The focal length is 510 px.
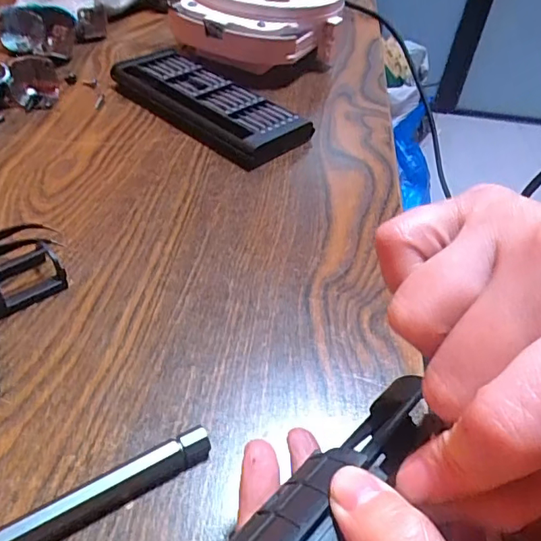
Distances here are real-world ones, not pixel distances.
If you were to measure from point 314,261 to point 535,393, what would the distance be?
0.183 meters

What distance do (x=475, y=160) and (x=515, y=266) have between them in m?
2.162

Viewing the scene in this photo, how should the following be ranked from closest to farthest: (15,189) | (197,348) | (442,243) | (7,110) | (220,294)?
(442,243) → (197,348) → (220,294) → (15,189) → (7,110)

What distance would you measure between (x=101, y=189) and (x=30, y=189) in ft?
0.132

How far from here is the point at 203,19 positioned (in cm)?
41.2

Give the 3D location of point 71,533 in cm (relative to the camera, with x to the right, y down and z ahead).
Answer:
(-6.7, 8.9, 17.2)

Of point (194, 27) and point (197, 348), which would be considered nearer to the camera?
point (197, 348)

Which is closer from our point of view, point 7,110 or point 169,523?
point 169,523

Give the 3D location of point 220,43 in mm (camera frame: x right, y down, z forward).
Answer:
(-41, -188, 423)

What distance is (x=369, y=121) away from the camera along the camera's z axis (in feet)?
1.323

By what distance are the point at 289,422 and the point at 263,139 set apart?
19.7 cm

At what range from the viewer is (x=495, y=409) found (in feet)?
0.339

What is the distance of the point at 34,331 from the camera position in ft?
0.752

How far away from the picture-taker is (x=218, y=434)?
8.00 inches

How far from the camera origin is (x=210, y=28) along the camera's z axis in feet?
1.362

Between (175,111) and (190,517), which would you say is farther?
(175,111)

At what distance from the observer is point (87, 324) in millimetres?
235

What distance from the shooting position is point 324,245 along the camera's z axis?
29.1 cm

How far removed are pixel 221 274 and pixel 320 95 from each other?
0.226 m

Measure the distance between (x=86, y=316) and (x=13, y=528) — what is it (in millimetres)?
97

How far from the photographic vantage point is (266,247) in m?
0.285

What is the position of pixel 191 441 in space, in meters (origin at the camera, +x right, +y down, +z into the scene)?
(-0.029, 0.063, 0.190)

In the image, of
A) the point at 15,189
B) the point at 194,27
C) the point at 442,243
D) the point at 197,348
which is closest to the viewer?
the point at 442,243
